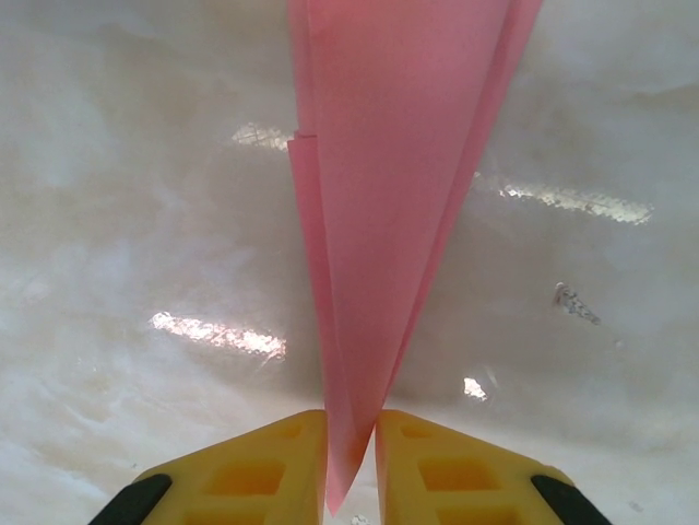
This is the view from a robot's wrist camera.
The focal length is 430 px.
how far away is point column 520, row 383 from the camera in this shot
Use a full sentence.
From the viewpoint of this photo, point column 520, row 383 is 0.102 m away.

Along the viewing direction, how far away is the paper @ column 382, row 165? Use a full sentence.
The estimated depth of the paper @ column 382, row 165 from the camera is 0.088 m.

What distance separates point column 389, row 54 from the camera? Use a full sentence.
By my estimate, point column 389, row 54 is 0.082 m from the camera.

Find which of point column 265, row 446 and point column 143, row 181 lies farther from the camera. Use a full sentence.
Out of point column 265, row 446 and point column 143, row 181, the one further from the camera is point column 143, row 181.

